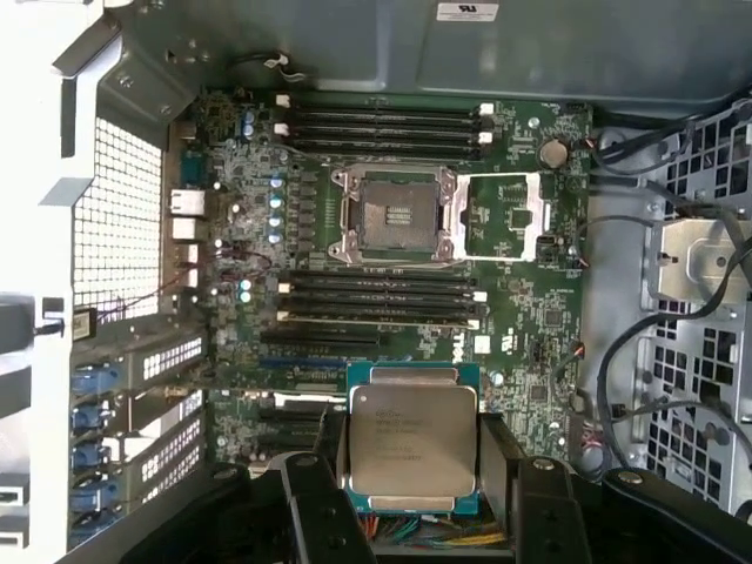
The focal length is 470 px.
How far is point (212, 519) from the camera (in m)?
0.09
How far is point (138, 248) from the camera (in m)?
0.29
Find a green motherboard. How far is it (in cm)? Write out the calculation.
Position in the image: (388, 228)
Endpoints: (206, 273), (580, 285)
Apparent size = sqrt((580 - 206)**2 + (285 - 273)**2) = 374 px
Physical size ~ 28.7 cm
Distance = focal length * physical size / apparent size = 470 * 28.7 / 374 = 36.1 cm
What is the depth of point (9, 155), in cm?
37.2
